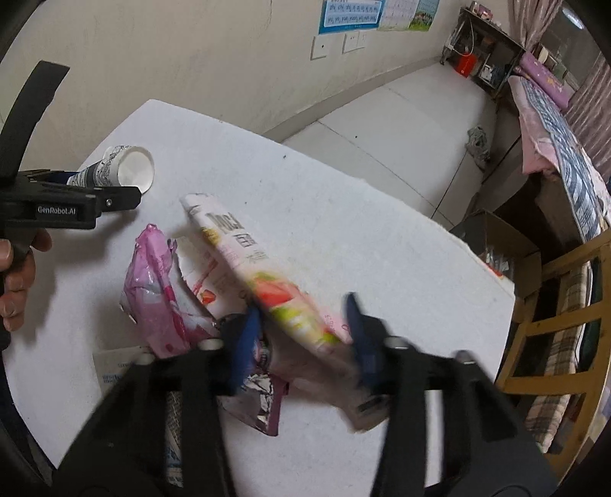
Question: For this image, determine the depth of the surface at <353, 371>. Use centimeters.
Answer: around 8.6 centimeters

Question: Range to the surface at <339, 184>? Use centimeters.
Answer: around 19.9 centimeters

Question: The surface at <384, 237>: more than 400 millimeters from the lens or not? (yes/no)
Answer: no

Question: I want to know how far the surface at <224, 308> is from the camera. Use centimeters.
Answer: around 13.0 centimeters

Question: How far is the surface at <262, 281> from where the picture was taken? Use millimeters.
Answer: around 100 millimeters

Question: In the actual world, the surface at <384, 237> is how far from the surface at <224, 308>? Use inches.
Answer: around 5.1 inches

